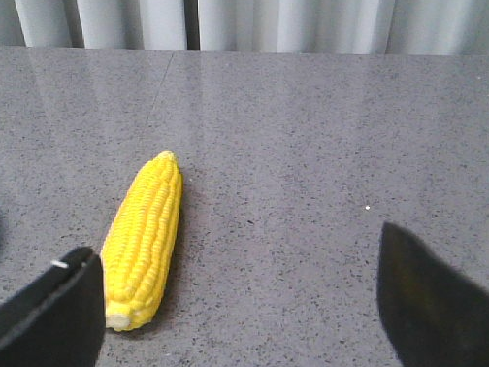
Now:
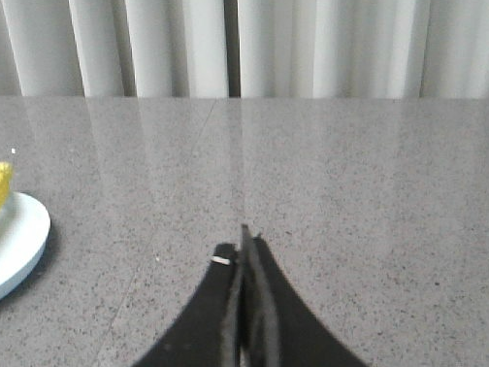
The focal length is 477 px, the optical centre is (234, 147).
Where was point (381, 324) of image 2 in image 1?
[344, 330]
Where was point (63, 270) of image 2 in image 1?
[7, 272]
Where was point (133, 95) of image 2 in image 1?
[81, 46]
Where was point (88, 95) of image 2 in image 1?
[30, 45]
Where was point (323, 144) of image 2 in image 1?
[287, 111]
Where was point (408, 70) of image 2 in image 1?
[377, 25]
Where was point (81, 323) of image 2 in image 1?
hidden
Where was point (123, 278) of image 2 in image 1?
hidden
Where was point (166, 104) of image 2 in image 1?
[118, 58]
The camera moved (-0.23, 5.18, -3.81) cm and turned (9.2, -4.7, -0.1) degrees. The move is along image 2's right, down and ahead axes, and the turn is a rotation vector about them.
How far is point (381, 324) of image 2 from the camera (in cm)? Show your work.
Match in image 1: (344, 330)
Lens distortion: small
With the camera's turn undone = (344, 330) rotated by (-9.2, 4.7, 0.1) degrees = (397, 431)
Parallax in y = 431 - 324 = 107 px
Pixels from centre = 431 - 147 = 284 px
Depth = (focal length × move down - pixels from centre × move ahead) / parallax = (477 × 5.18 - 284 × (-3.81)) / 107 = (2470.86 - (-1082.04)) / 107 = 3552.9 / 107 = 33.2 cm
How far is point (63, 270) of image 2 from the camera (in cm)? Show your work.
Match in image 1: (7, 272)
Lens distortion: small
With the camera's turn undone = (7, 272) rotated by (-9.2, 4.7, 0.1) degrees = (42, 352)
Parallax in y = 352 - 270 = 82 px
Pixels from centre = 352 - 147 = 205 px
Depth = (focal length × move down - pixels from centre × move ahead) / parallax = (477 × 5.18 - 205 × (-3.81)) / 82 = (2470.86 - (-781.05)) / 82 = 3251.91 / 82 = 39.7 cm
